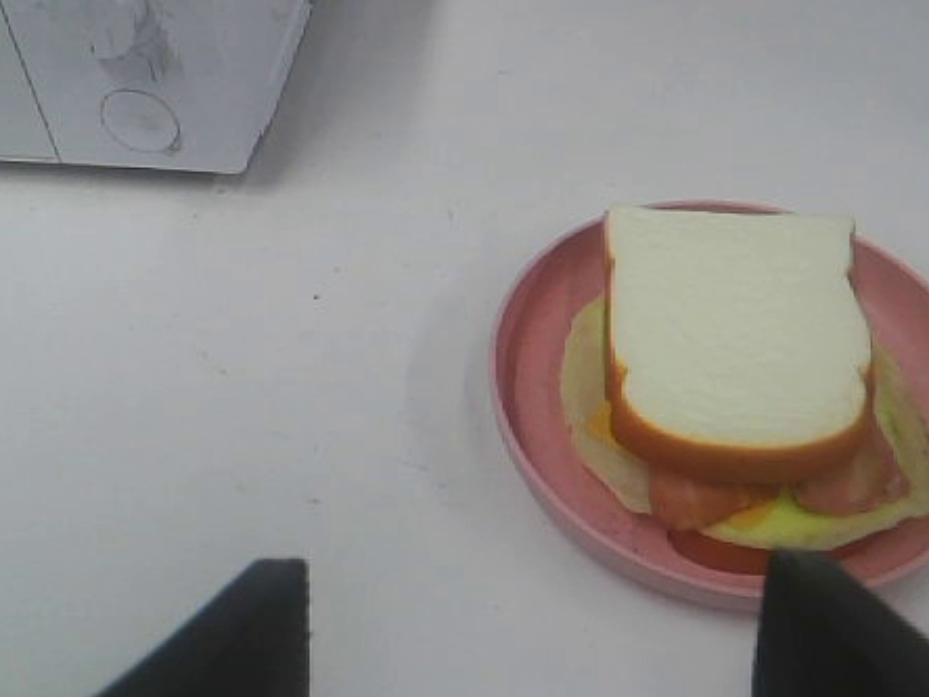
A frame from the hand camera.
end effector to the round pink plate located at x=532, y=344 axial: 32.0 cm
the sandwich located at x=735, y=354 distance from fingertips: 29.2 cm
